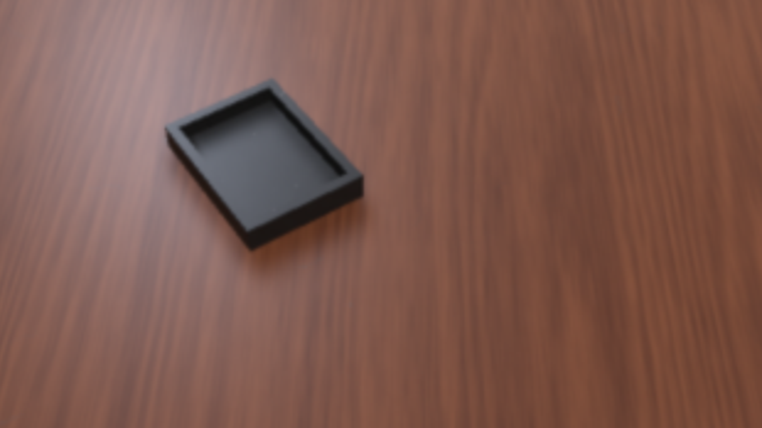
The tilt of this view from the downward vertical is 43 deg.
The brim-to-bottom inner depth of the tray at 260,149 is 0.8 centimetres.
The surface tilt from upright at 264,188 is 90 deg.
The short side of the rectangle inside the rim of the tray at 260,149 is 4.4 centimetres.
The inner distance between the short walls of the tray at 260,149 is 6.3 centimetres.
